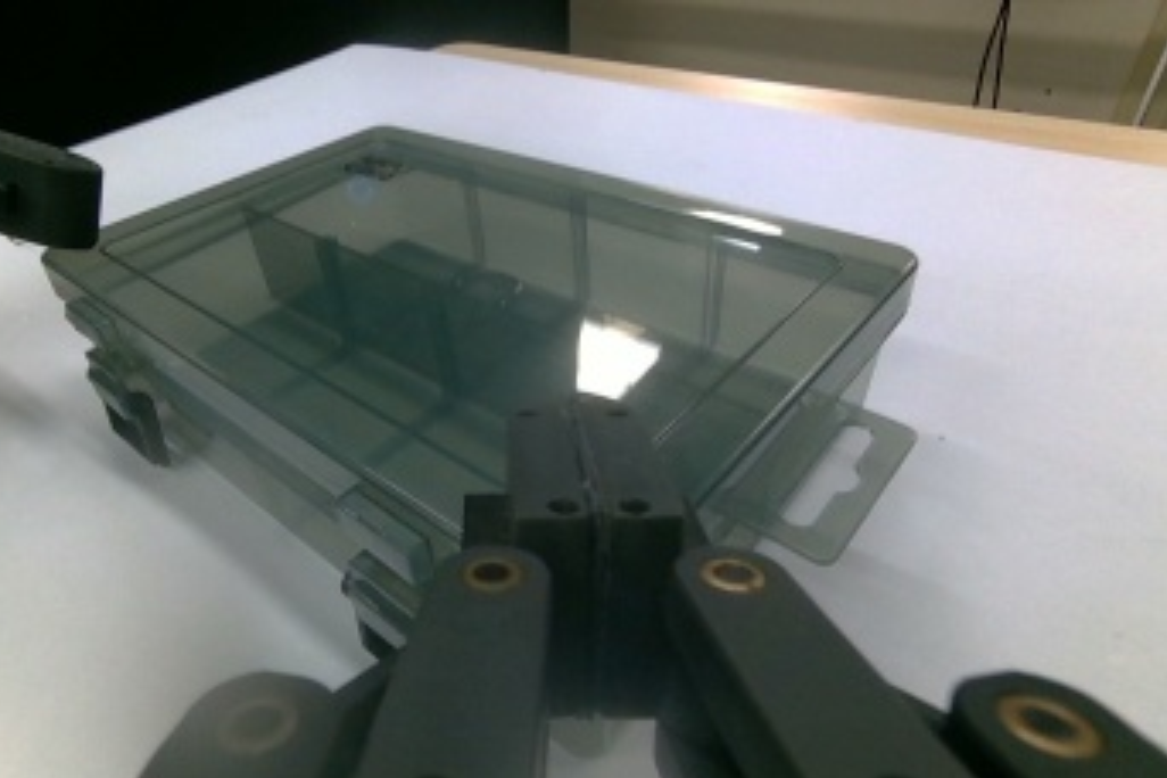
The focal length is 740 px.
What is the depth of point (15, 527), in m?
0.201
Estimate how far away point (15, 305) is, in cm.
30.5
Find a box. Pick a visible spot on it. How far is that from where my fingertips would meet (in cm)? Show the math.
Where the fingertips would meet: at (562, 451), depth ≈ 11.2 cm
Box: at (622, 288), depth ≈ 23.5 cm
Ahead = object depth - fingertip depth = 23.5 - 11.2 = 12.3 cm
Right of the fingertips ≈ 2.9 cm
Down from the fingertips ≈ -4.5 cm
Straight-line distance = √(ahead² + right² + down²) = √(12.3² + 2.9² + (-4.5)²) = 13.4 cm
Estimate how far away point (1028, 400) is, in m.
0.196
